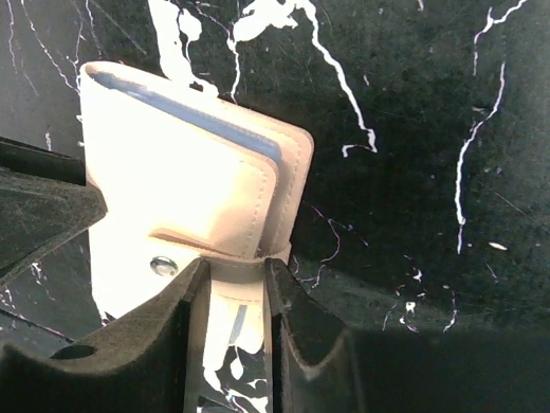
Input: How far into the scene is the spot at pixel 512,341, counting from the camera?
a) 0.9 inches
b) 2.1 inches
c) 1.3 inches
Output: c
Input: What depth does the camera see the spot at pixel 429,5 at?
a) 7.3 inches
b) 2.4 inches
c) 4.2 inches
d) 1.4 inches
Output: c
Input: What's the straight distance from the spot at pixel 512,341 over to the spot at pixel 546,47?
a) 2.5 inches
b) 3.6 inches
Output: b
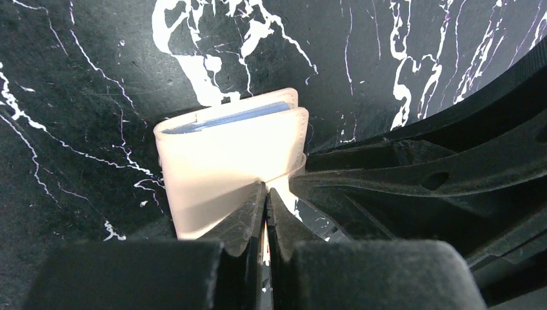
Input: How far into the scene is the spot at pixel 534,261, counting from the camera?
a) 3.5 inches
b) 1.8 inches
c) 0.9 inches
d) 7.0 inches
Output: a
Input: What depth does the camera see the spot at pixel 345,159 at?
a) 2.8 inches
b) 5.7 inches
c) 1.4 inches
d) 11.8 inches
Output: b
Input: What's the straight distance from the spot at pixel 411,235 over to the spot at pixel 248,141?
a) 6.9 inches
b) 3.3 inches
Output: b
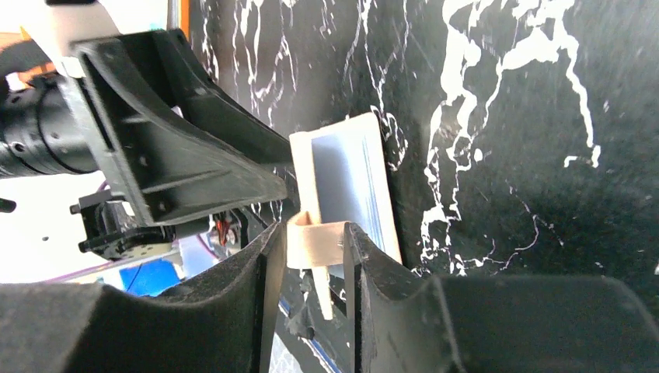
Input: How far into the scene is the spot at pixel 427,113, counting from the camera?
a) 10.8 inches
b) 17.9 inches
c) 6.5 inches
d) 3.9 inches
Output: c
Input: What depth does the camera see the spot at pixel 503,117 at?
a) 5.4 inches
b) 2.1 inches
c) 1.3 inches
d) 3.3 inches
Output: a
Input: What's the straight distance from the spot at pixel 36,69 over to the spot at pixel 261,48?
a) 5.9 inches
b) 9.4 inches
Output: a
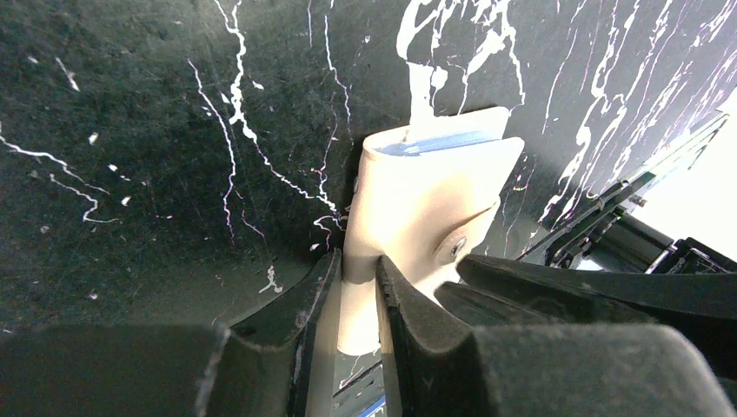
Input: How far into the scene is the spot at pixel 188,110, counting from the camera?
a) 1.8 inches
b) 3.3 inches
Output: b
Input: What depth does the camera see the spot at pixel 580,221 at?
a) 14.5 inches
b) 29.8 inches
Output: a
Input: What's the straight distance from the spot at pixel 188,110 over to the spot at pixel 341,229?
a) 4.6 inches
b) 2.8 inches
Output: b
